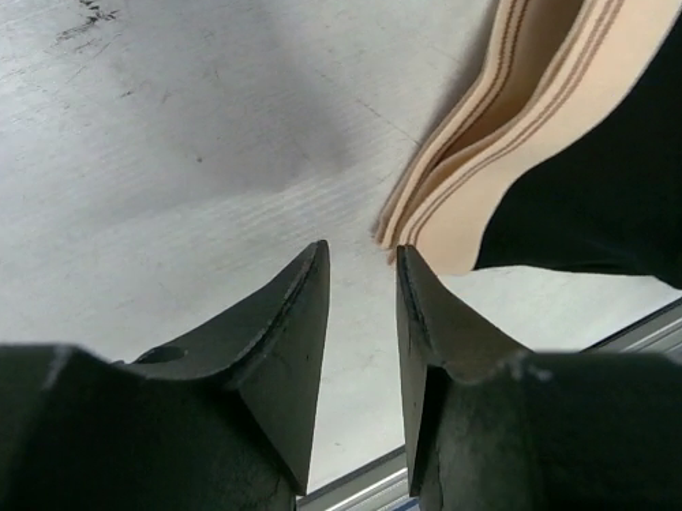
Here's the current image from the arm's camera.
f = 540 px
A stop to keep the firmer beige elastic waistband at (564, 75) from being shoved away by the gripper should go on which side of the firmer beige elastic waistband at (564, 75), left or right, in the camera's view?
Right

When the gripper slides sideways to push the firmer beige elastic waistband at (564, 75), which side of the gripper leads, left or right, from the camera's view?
Right

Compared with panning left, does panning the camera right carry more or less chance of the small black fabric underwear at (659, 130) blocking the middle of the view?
More

